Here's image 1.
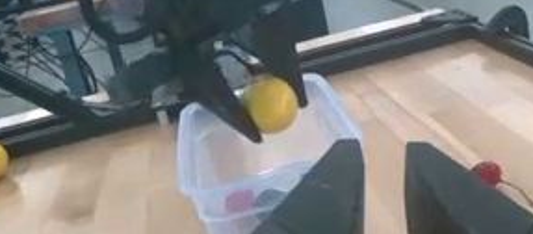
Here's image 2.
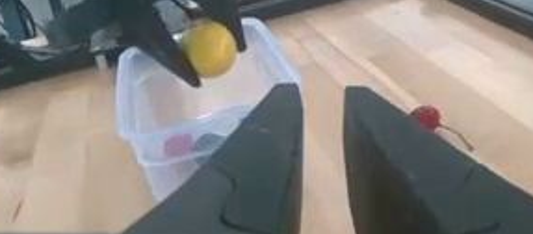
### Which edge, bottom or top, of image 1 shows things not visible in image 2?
Top.

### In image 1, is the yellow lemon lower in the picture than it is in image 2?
Yes.

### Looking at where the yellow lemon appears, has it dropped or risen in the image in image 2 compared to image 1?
Risen.

